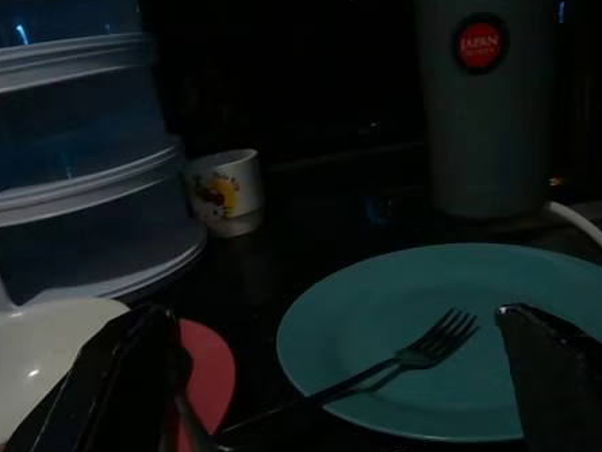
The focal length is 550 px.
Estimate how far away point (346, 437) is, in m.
0.27
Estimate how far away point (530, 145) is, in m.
0.49
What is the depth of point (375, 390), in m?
0.29
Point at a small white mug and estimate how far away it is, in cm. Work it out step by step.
Position in the image: (226, 187)
Endpoints: (191, 200), (262, 188)
Size in pixels = √((262 − 191)² + (200 − 188)²) = 72 px
True size ≈ 7.7 cm
Distance from the camera = focal length × true size ÷ size in pixels = 550 × 7.7 ÷ 72 = 58.8 cm
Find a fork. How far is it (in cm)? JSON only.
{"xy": [453, 329], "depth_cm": 34.0}
